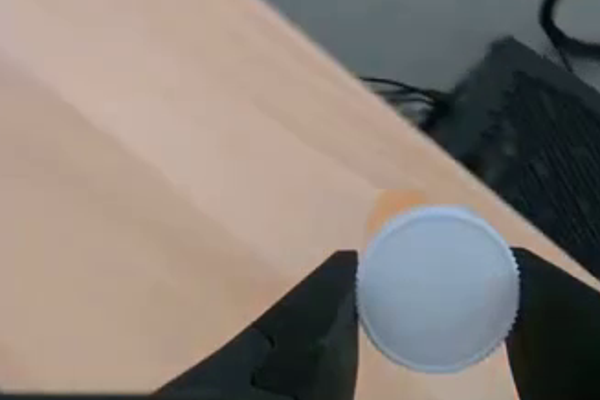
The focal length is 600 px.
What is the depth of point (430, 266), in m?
0.092
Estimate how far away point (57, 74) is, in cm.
25.3
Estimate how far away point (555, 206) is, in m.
0.744
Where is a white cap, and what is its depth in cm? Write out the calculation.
Position in the image: (437, 287)
Edges: (415, 371), (458, 206)
Apparent size = √((458 - 415)² + (371 - 206)²) = 171 px
True size ≈ 2.6 cm
Distance from the camera = focal length × true size / apparent size = 600 × 2.6 / 171 = 9.1 cm
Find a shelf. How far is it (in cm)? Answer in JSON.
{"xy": [55, 112], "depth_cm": 25.1}
